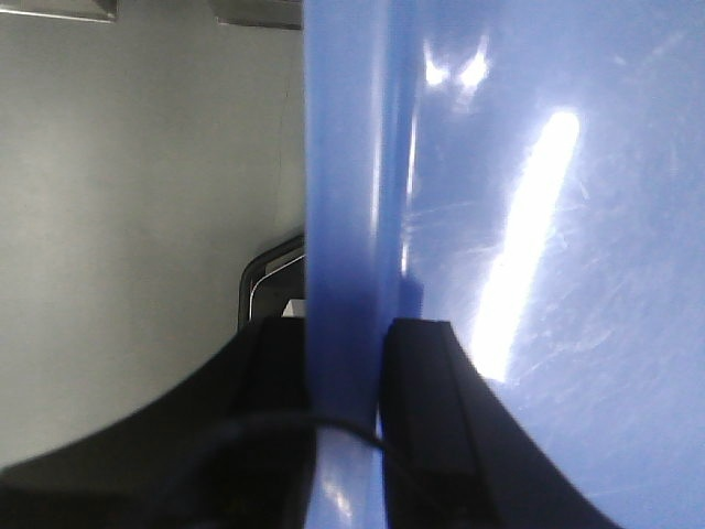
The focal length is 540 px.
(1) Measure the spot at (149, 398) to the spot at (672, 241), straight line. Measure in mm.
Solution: 1104 millimetres.
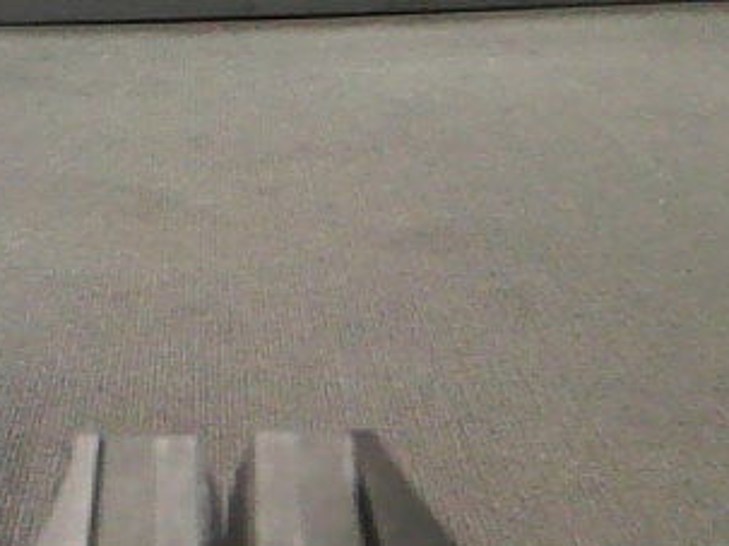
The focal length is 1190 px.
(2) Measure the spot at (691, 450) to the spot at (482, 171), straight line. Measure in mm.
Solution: 263 millimetres.
